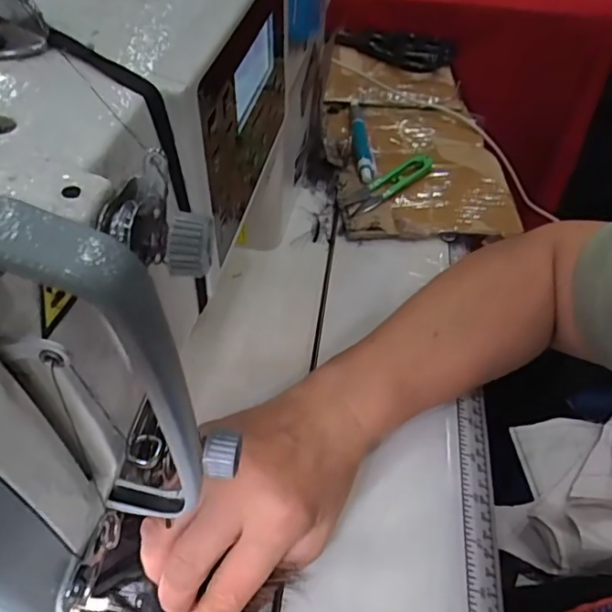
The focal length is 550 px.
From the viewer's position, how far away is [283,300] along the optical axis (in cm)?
40.4

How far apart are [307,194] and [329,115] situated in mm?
110

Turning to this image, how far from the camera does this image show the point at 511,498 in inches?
24.13

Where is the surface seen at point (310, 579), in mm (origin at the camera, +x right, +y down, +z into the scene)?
(2, 136, 276)

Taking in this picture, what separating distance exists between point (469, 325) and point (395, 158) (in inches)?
9.33

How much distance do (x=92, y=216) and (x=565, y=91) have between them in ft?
2.555

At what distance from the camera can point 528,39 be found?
644 millimetres

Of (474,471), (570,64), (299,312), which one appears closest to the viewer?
(474,471)

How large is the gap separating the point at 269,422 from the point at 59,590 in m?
0.141

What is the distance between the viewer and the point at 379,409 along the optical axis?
0.958ft

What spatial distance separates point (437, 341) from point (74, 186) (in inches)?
9.63

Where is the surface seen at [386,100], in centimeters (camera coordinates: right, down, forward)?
(8.2, -20.9, 56.5)

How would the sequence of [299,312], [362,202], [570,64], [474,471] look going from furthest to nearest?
1. [570,64]
2. [362,202]
3. [299,312]
4. [474,471]

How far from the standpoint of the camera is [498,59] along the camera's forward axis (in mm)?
668

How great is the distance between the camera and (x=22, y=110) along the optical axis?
0.135 m

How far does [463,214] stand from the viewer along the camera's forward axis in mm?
463

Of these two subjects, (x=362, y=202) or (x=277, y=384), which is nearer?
(x=277, y=384)

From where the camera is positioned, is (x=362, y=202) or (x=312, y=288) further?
(x=362, y=202)

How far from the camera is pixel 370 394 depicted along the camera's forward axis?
11.52 inches

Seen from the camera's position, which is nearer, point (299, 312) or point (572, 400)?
point (299, 312)

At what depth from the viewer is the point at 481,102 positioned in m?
0.745

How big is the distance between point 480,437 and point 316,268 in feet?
0.556

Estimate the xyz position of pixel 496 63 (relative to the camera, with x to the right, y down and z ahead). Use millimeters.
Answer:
(232, -295, 673)
